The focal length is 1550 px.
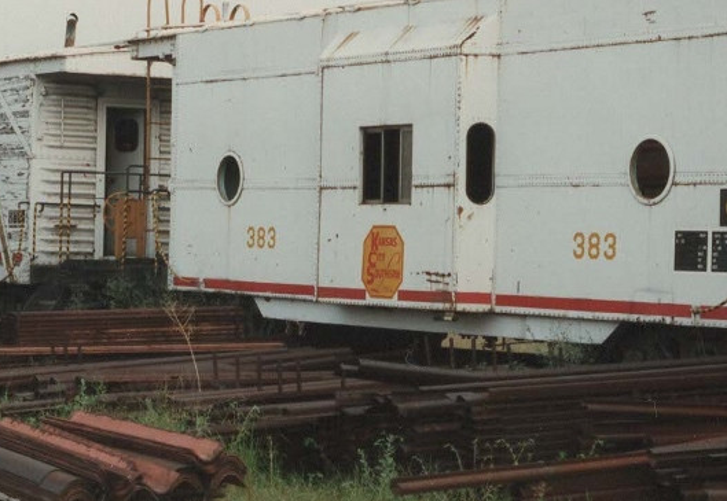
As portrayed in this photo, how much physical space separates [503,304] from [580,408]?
3638 millimetres

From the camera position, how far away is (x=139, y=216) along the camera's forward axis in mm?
21071

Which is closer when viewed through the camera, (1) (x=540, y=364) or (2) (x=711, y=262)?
(2) (x=711, y=262)

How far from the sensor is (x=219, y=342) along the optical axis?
53.6ft

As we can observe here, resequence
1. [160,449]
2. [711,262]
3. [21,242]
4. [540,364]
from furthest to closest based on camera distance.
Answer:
[21,242], [540,364], [711,262], [160,449]

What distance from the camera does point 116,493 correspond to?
871 centimetres

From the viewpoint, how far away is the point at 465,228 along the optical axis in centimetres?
1399

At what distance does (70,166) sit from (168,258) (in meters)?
3.39

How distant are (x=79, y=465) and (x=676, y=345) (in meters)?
5.67

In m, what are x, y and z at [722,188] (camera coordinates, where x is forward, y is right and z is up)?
(12.10, 2.82, 0.49)

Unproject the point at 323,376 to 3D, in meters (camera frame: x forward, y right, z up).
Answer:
(12.83, -0.33, -1.04)

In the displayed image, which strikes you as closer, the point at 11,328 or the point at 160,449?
the point at 160,449

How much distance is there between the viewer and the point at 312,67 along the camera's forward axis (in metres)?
15.9

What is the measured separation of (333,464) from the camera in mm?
10932

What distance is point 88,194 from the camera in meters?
21.2

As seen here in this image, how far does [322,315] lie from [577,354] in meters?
3.37

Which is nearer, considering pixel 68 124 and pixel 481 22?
pixel 481 22

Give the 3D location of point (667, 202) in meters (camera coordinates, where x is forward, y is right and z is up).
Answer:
(12.50, 2.46, 0.39)

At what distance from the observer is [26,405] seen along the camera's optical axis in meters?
12.3

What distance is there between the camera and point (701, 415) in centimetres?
1006

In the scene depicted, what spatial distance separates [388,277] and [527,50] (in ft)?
8.33

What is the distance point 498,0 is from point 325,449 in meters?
5.08

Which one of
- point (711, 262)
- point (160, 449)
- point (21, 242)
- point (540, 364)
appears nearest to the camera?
point (160, 449)
